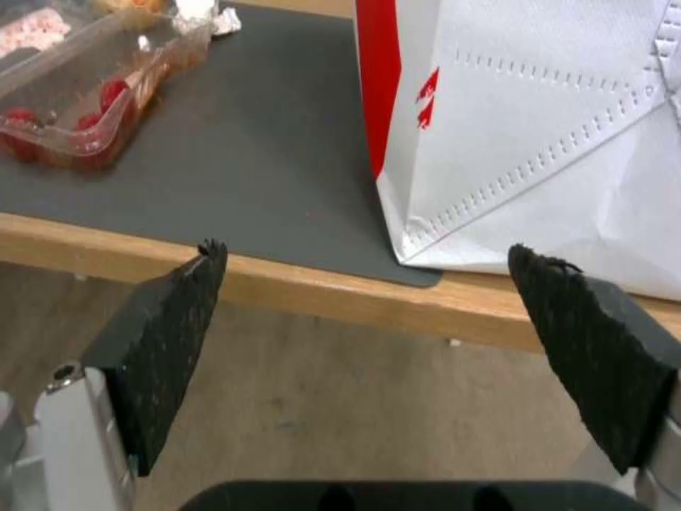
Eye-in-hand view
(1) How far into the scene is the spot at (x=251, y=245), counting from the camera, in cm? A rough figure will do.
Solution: From where the picture was taken, the spot at (x=251, y=245) is about 22 centimetres away.
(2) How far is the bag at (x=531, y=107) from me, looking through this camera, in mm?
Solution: The camera is separated from the bag at (x=531, y=107) by 163 millimetres.
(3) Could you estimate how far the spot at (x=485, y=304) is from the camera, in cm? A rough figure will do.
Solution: The spot at (x=485, y=304) appears at a camera distance of 20 centimetres.
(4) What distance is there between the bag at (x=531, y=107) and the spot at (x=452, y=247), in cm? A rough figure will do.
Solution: Going straight from the bag at (x=531, y=107) to the spot at (x=452, y=247) covers 7 centimetres.
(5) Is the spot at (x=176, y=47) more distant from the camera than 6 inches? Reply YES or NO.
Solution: YES
